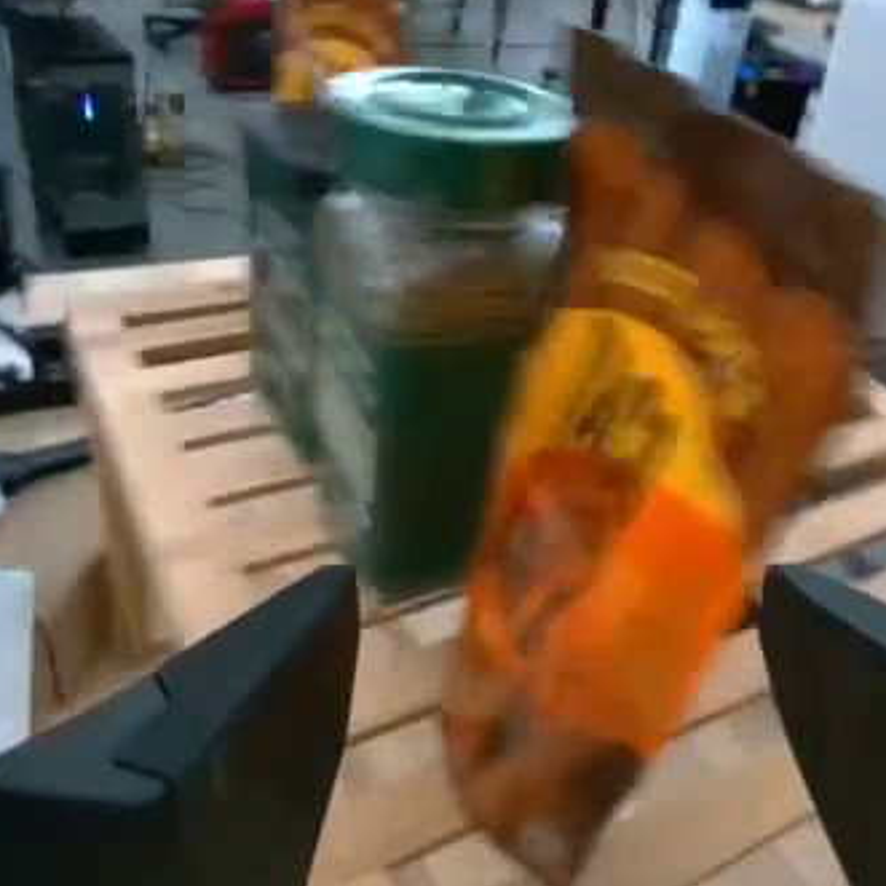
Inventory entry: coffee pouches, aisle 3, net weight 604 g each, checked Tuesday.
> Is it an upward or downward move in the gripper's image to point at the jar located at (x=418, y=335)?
Up
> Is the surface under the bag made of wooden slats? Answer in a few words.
Yes, it is slatted wood.
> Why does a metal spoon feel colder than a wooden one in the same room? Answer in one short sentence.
Metal conducts heat away from your hand faster than wood does.
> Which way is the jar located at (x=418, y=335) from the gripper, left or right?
Left
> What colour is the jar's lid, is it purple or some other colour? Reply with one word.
Green
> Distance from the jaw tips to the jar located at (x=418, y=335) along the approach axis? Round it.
Approx. 5 cm
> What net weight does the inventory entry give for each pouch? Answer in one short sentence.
Each pouch has a net weight of 604 g.
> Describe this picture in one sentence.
A gripper with two dark jaws is in front of a shiny bag and a lidded container on a slatted wooden surface, with a cluttered room behind.
